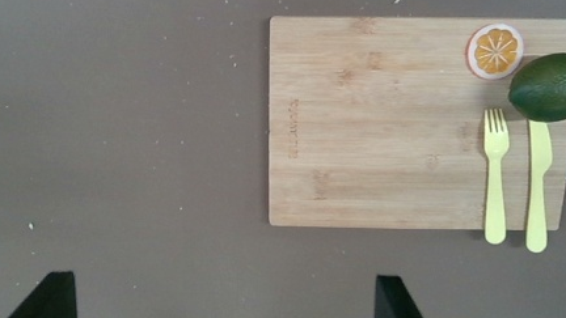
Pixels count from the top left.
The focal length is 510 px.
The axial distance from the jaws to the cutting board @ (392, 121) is 38 centimeters.
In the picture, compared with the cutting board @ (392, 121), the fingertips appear lower.
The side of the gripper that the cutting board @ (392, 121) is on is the right.
